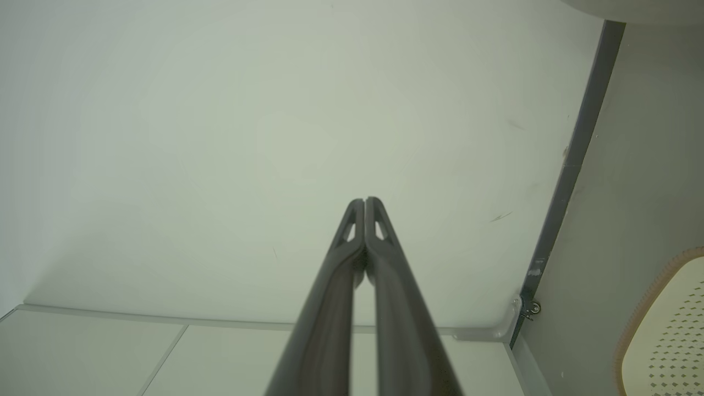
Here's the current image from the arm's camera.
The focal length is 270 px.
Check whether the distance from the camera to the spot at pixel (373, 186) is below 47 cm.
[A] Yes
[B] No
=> B
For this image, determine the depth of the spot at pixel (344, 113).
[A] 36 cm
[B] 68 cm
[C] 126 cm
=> B
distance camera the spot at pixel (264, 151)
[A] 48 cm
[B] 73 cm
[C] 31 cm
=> B
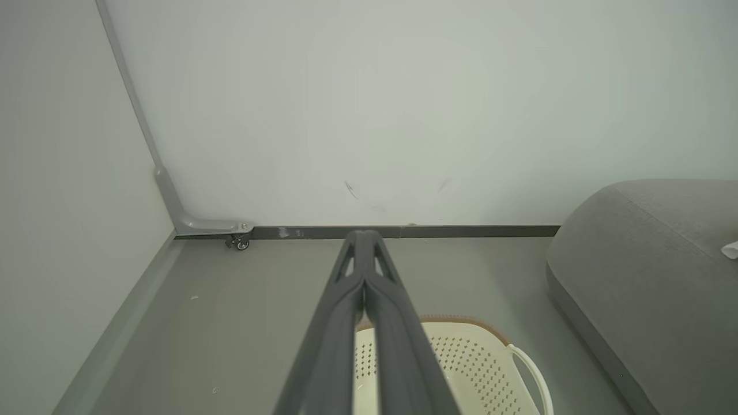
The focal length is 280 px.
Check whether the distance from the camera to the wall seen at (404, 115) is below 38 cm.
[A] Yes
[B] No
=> B
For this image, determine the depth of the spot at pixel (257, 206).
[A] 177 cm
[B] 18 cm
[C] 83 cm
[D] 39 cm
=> C
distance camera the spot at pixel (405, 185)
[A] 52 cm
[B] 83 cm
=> B
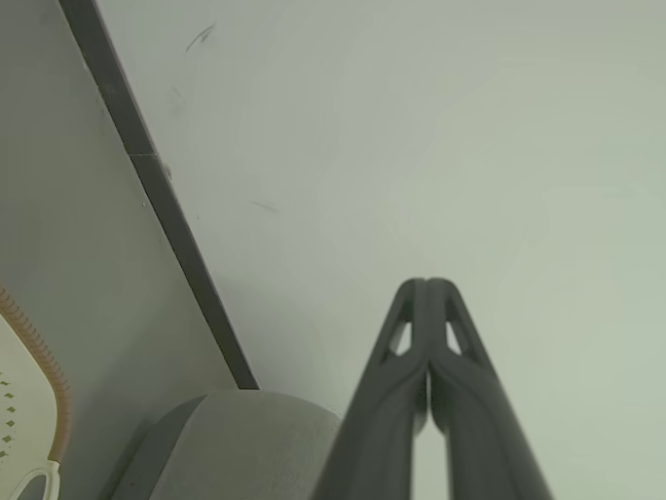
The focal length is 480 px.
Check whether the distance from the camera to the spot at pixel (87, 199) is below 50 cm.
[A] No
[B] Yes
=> A
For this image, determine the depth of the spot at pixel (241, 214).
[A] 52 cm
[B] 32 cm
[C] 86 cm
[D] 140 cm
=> C
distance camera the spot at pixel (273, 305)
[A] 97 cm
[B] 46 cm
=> A
